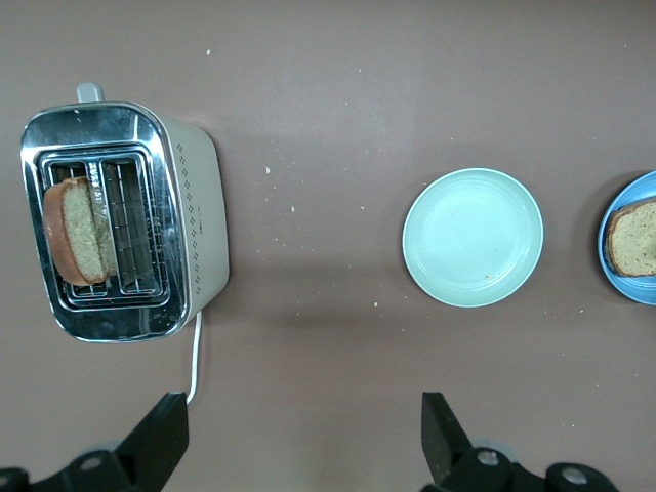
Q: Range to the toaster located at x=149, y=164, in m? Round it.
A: It's roughly 0.39 m from the lens.
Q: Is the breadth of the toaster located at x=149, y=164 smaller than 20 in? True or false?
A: true
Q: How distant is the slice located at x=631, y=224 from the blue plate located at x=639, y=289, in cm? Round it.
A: That's roughly 10 cm.
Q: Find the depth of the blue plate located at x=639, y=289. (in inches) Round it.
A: Roughly 23 in.
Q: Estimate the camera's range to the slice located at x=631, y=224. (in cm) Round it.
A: I'd say 55 cm.
